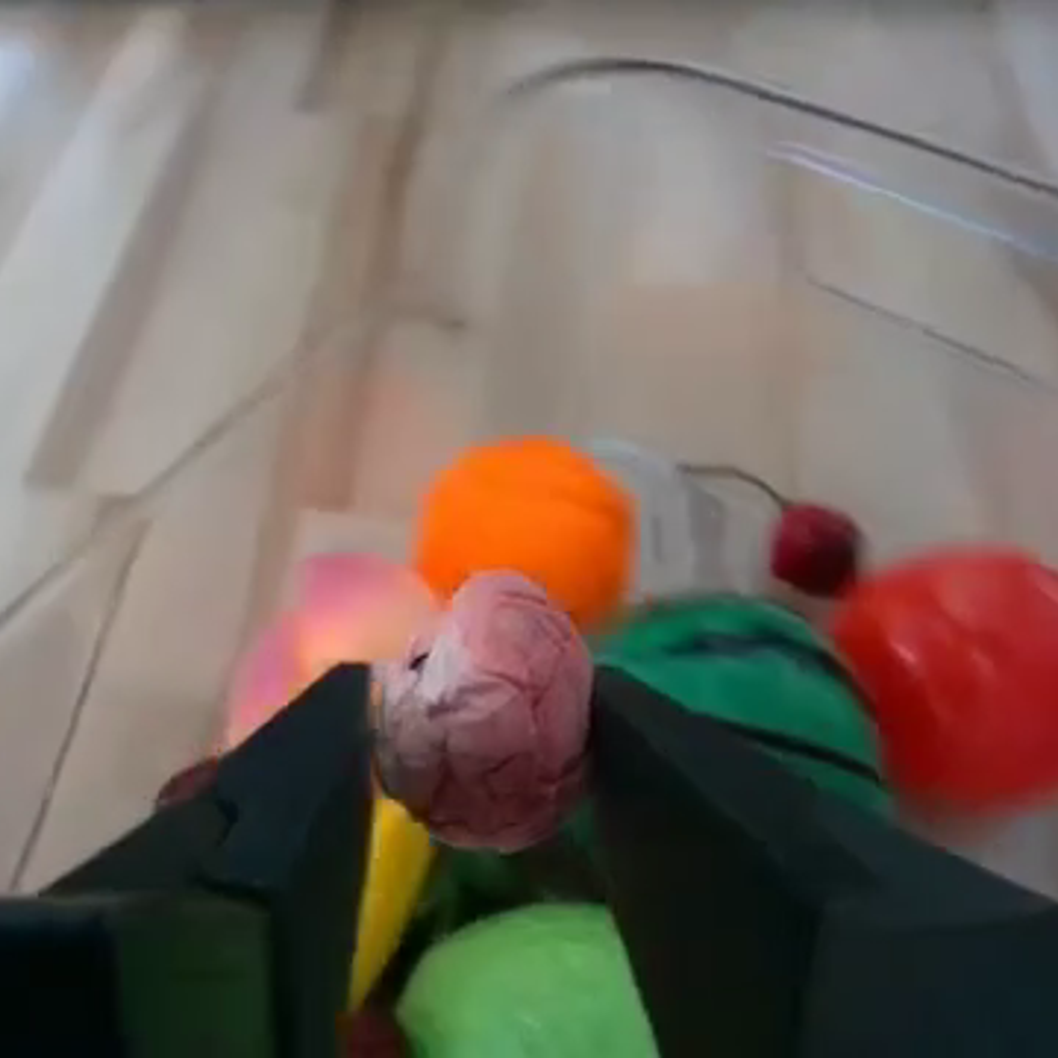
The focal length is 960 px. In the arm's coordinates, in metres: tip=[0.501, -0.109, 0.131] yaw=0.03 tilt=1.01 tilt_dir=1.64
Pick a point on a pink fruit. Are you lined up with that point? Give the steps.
Pink fruit: pixel (483, 703)
Where the gripper would land if it went straight down: (477, 704)
Gap right in the picture: about 0.001 m
Gap up in the picture: about -0.009 m
Picture right, in the arm's axes = (cos(yaw), sin(yaw)) = (cos(0.03), sin(0.03)) = (1.000, 0.030)
Picture up, in the arm's axes = (-sin(yaw), cos(yaw)) = (-0.030, 1.000)
Move = gap right * picture right + gap up * picture up = 0.001 * (1.000, 0.030) + (-0.009) * (-0.030, 1.000) = (0.001, -0.009) m
New position = tip + move = (0.501, -0.109) + (0.001, -0.009) = (0.502, -0.118) m
Length of the move = sqrt(0.001^2 + (-0.009)^2) = 0.009 m
Lined up (within 0.02 m)? 0.009 < 0.02, so yes
